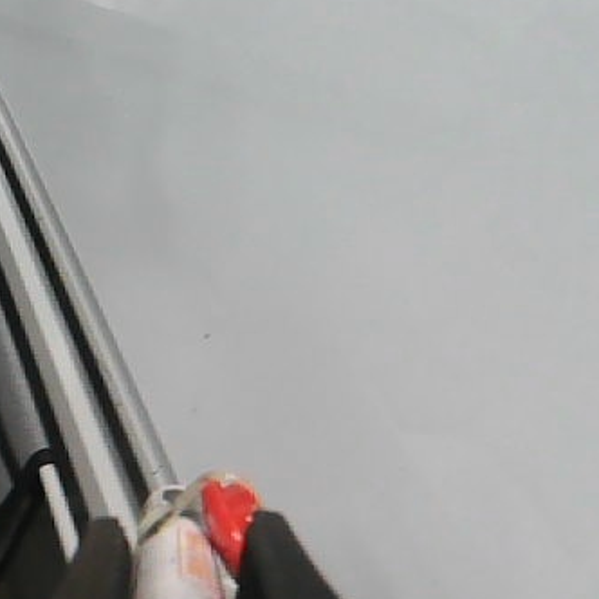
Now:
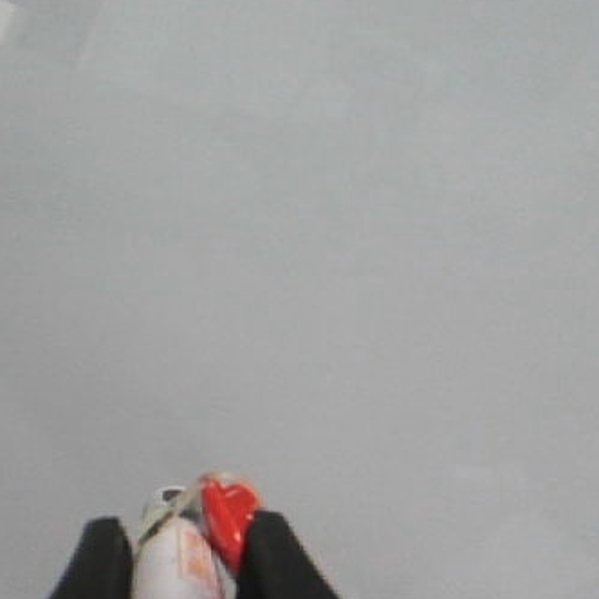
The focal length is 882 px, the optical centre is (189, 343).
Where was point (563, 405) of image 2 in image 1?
out of view
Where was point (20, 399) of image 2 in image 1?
[279, 296]
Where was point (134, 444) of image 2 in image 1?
[408, 356]
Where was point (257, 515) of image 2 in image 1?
on the gripper
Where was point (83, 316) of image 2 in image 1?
[363, 217]
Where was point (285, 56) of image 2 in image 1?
out of view
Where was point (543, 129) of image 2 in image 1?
out of view
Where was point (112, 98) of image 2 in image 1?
out of view
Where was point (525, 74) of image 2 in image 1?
out of view
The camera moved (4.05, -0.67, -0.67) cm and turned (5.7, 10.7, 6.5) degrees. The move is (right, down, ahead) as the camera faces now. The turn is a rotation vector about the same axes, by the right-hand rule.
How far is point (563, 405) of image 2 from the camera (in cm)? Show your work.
Match in image 1: out of view, so can't triangulate
Depth by eye ≈ 21.6 cm
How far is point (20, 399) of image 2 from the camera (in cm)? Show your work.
Match in image 1: (279, 296)
Lens distortion: small
Without the rotation = (279, 296) rotated by (-5.7, -10.7, -6.5) degrees = (113, 383)
Disparity in x = 113 − 20 = 93 px
Pixels from centre = 113 − 189 = -76 px
Depth = (focal length × move right − pixels from centre × move ahead) ÷ disparity = (882 × 4.05 − (-76) × (-0.67)) ÷ 93 = (3572.1 − 50.92) ÷ 93 = 3521.18 ÷ 93 = 37.9 cm
